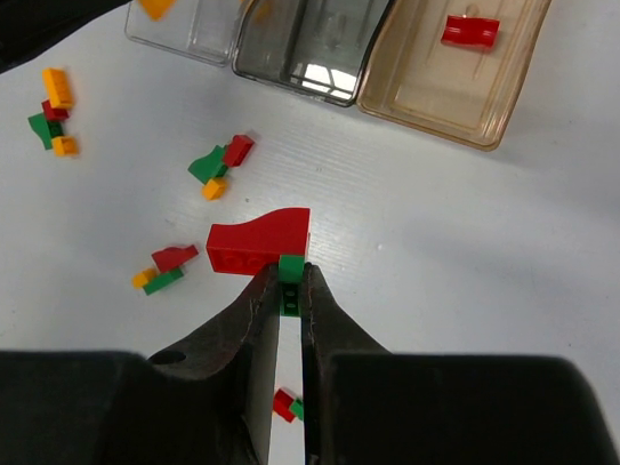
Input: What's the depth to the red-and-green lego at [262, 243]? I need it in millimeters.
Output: Approx. 143mm.
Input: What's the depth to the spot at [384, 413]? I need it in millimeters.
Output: Approx. 32mm.
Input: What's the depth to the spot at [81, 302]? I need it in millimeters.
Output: Approx. 425mm.
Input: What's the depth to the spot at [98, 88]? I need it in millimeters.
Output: Approx. 375mm.
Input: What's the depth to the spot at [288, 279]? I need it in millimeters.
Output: Approx. 135mm.
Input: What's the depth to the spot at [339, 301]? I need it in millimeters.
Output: Approx. 347mm.
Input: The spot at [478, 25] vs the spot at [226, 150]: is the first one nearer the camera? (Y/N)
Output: Y.
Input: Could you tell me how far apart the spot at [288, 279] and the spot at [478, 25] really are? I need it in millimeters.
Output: Approx. 222mm.
